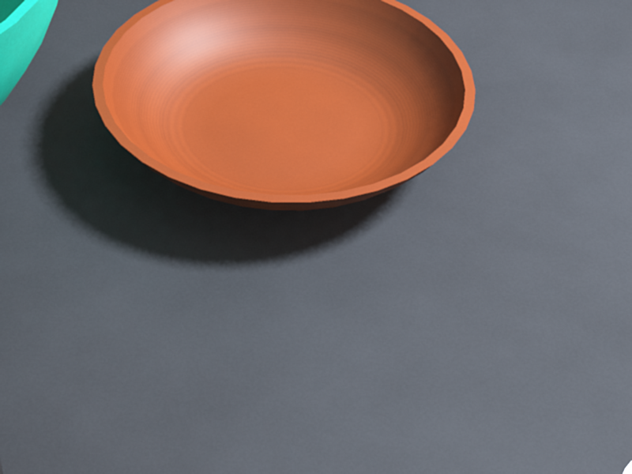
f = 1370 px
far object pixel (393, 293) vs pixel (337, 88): pixel (337, 88)
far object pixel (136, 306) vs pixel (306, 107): pixel (306, 107)
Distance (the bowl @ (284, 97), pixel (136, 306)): 0.098 m
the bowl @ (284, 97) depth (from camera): 0.433 m
